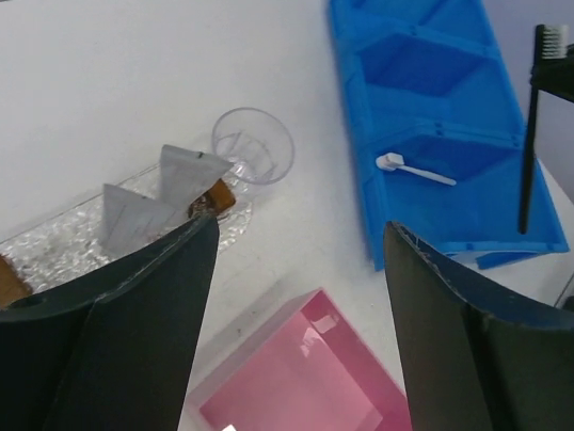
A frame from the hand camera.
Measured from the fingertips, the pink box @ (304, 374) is 33.1 cm away.
